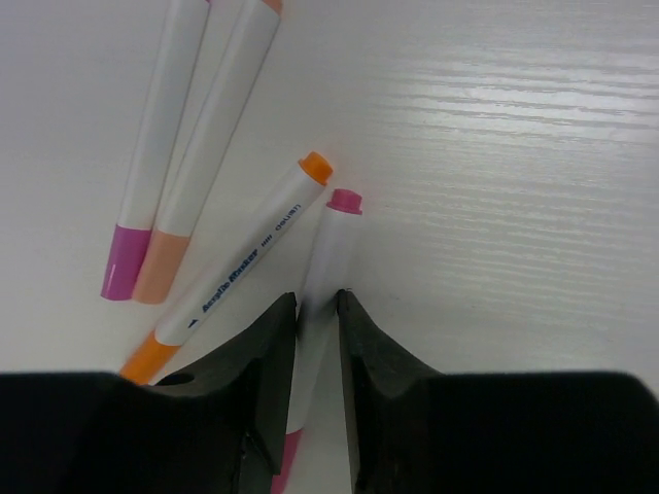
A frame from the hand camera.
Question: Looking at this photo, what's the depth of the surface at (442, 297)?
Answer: Approx. 14.1 centimeters.

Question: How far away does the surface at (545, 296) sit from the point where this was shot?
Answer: Approx. 13.5 centimeters.

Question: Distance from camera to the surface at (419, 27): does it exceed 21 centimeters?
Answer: No.

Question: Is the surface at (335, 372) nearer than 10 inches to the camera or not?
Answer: Yes.

